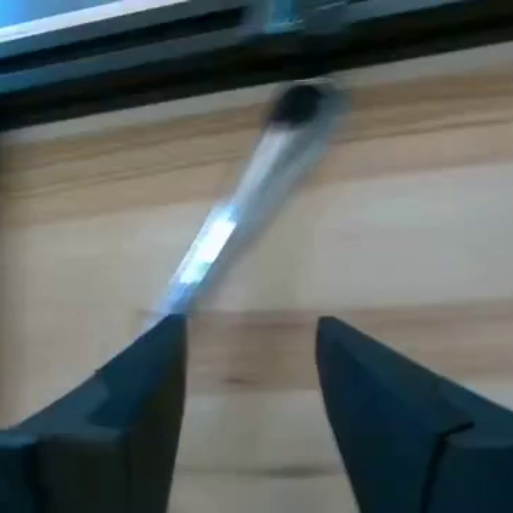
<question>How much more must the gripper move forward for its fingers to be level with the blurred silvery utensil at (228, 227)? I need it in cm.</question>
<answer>4.9 cm</answer>
